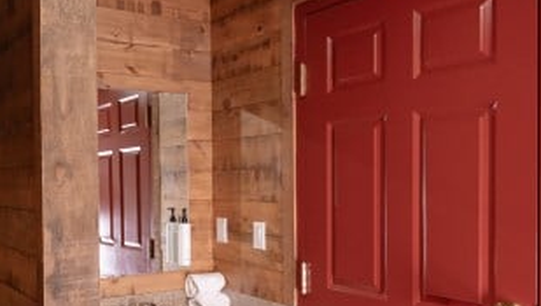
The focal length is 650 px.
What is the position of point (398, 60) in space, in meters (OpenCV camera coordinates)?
(0.38, -0.28, 2.21)

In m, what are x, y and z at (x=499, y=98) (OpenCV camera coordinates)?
(0.60, -0.14, 1.97)

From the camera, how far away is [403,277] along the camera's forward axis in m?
2.17

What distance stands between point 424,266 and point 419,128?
0.43 m

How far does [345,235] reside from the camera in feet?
7.77

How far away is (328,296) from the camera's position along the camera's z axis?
2422 mm

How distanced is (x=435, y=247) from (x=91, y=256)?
104cm

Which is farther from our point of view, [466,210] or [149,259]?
[149,259]

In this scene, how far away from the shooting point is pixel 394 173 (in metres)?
2.21

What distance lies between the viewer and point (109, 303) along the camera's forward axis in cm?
263

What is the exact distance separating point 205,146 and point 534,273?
59.4 inches

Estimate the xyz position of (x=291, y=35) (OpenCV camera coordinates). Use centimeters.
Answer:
(6, -43, 257)

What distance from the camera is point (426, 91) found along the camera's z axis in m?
2.13

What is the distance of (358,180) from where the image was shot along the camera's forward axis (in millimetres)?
2327

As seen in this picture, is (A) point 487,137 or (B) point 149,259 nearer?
(A) point 487,137

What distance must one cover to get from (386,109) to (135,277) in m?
1.26

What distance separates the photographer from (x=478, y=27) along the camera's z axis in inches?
79.9

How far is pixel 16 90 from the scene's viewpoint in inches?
76.7

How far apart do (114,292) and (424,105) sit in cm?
144

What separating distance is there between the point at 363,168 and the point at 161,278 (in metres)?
1.05
